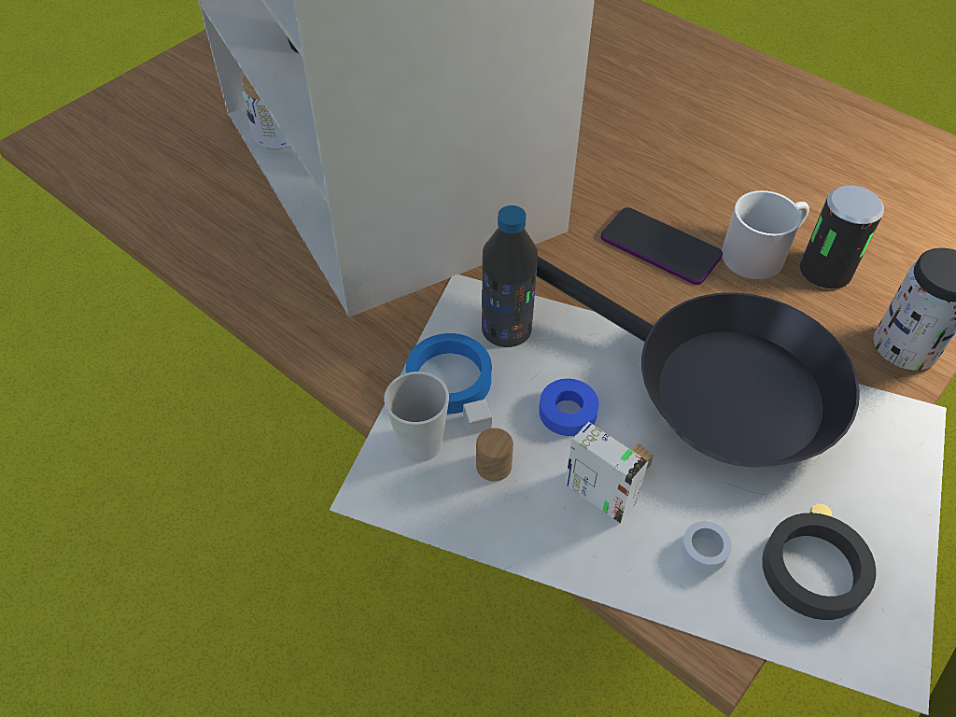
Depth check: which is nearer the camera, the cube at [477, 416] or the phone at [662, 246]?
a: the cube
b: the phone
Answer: a
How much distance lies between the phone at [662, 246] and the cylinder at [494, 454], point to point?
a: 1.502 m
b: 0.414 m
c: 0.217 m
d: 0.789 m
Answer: b
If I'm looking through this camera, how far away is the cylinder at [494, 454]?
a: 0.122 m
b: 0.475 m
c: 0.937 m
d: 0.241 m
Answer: c
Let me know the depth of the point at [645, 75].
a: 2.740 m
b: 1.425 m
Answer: b
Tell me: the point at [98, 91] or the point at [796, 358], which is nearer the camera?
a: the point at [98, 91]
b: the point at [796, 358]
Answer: b
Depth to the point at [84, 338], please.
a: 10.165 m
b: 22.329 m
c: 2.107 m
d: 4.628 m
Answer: c
